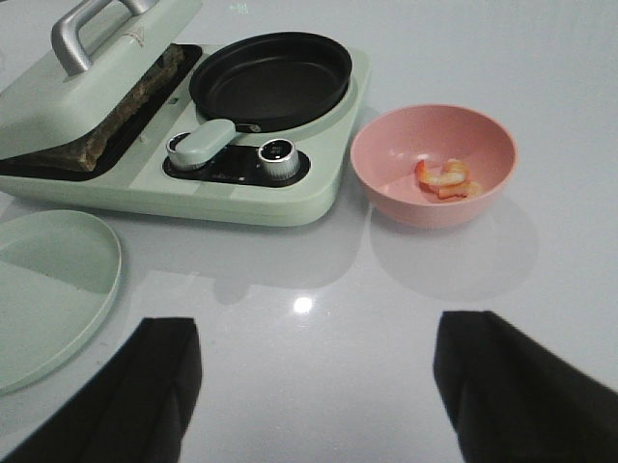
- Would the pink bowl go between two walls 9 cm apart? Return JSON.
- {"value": false}
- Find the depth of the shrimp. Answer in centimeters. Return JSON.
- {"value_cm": 40.8}
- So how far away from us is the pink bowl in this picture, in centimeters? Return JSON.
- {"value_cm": 35.0}
